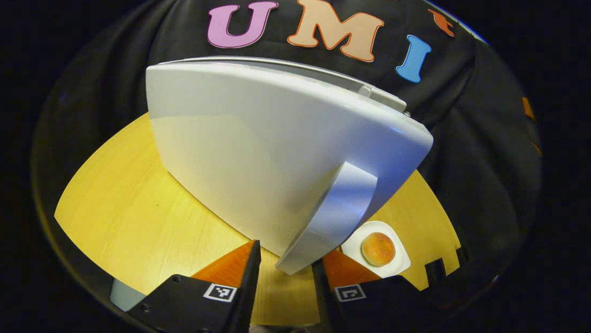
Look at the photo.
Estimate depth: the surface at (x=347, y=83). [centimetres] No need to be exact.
The camera is 23 centimetres from the surface at (x=347, y=83).
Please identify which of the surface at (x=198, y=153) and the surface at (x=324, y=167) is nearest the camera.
The surface at (x=324, y=167) is closer.
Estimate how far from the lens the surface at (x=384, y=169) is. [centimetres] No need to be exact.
It's roughly 8 centimetres from the lens.
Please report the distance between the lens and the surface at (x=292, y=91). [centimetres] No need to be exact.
It's roughly 8 centimetres from the lens.
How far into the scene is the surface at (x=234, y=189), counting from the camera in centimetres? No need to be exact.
The depth is 16 centimetres.
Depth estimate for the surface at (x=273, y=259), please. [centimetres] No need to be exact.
It's roughly 21 centimetres from the lens.
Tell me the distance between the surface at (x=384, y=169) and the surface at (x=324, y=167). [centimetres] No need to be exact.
They're about 3 centimetres apart.
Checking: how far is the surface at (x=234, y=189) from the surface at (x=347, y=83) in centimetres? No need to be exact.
Around 23 centimetres, point to point.
